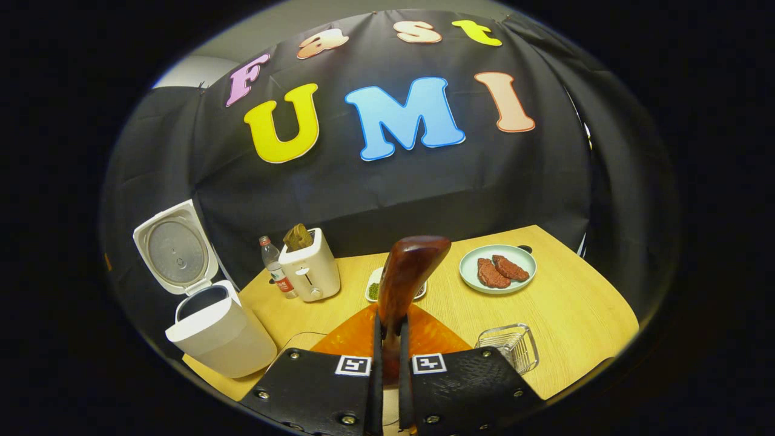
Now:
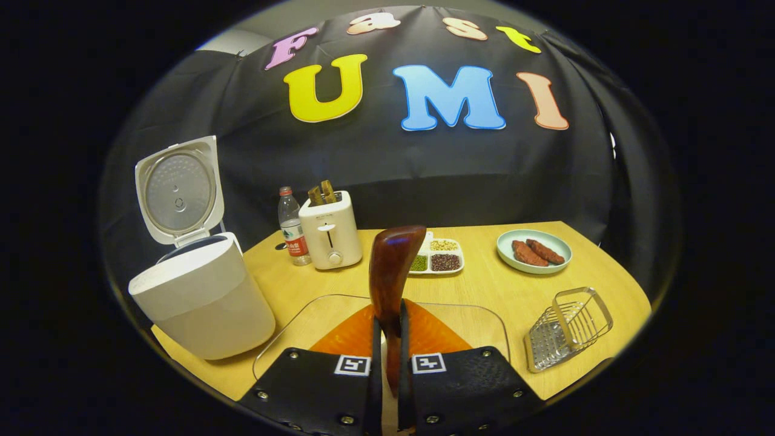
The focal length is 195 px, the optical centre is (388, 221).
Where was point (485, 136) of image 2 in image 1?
[445, 153]
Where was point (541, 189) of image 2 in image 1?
[511, 198]
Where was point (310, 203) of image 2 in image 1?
[287, 249]
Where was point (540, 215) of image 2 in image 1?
[513, 221]
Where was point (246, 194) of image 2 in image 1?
[235, 232]
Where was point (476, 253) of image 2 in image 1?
[441, 276]
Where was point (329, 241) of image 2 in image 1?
[308, 280]
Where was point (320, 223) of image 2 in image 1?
[297, 268]
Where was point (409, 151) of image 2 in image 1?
[371, 181]
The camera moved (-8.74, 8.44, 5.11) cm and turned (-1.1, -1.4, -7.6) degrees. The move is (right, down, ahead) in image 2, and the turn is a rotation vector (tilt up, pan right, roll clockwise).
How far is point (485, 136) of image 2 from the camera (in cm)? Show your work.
In image 1: (445, 153)
Lens distortion: too large to triangulate
Depth by eye ≈ 52.0 cm
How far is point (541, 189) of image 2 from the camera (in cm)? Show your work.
In image 1: (511, 198)
Lens distortion: too large to triangulate
Depth by eye ≈ 53.3 cm
